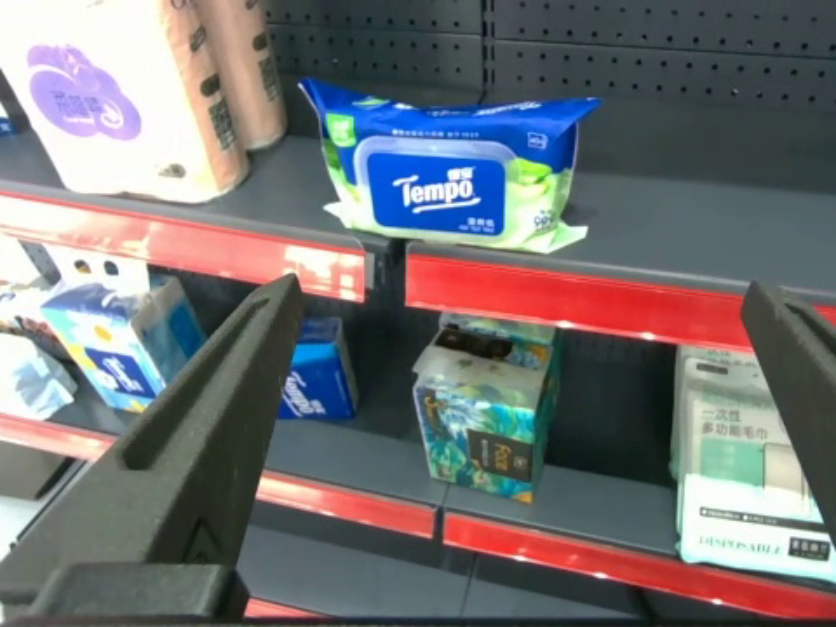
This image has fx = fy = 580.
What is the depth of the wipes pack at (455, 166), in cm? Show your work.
Physical span ~ 17.1 cm
Edge pixels: (326, 158), (571, 175)
Apparent span = sqrt((571 - 326)**2 + (175 - 158)**2) = 246 px
Depth = focal length * physical span / apparent span = 580 * 17.1 / 246 = 40.3 cm
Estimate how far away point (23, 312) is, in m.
0.873
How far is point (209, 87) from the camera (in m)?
0.435
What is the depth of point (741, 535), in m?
0.633
